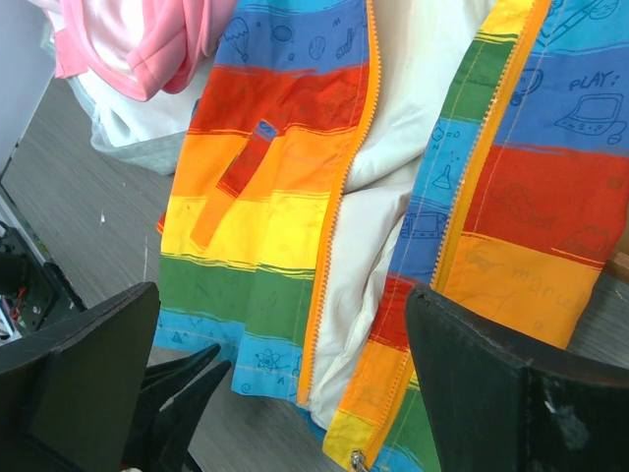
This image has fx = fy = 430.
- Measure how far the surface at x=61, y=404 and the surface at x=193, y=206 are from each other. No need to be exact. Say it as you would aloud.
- thirty-one centimetres
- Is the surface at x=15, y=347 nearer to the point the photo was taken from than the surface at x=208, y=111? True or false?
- true
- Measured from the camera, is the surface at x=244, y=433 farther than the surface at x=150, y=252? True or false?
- false
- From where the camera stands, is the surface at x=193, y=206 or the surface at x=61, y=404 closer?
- the surface at x=61, y=404
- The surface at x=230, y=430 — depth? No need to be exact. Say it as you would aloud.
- thirty-eight centimetres
